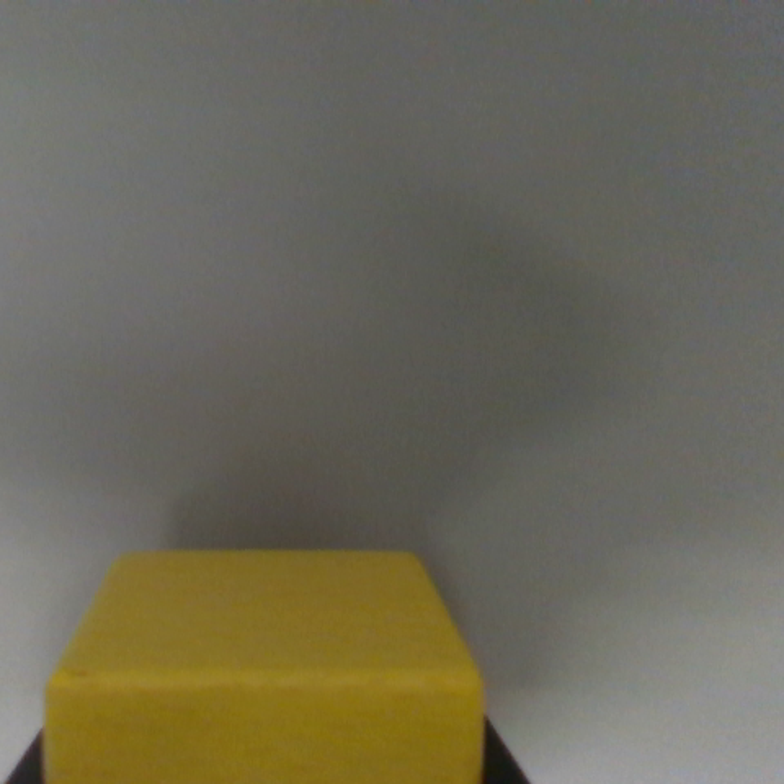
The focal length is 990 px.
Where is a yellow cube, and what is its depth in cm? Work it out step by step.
Location: (245, 665)
Endpoints: (57, 667), (474, 667)
Apparent size = 474 - 57 = 417 px
Real size ≈ 4.1 cm
Depth = focal length * real size / apparent size = 990 * 4.1 / 417 = 9.7 cm
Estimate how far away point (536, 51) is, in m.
0.138
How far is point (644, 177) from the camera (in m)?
0.141
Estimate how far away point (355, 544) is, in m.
0.151
